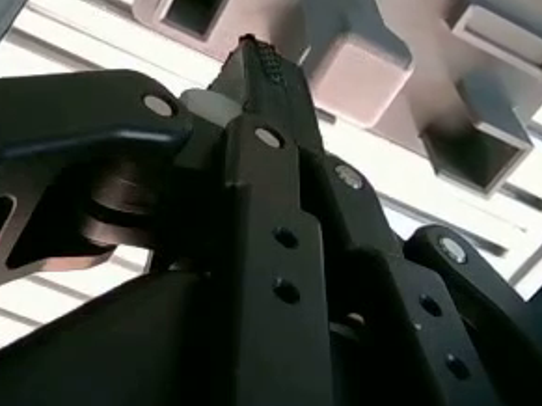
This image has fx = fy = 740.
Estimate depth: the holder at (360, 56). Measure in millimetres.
227
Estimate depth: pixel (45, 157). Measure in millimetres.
96
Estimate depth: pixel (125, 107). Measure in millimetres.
111
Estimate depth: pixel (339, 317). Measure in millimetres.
109
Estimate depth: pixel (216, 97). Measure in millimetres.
140
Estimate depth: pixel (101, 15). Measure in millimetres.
367
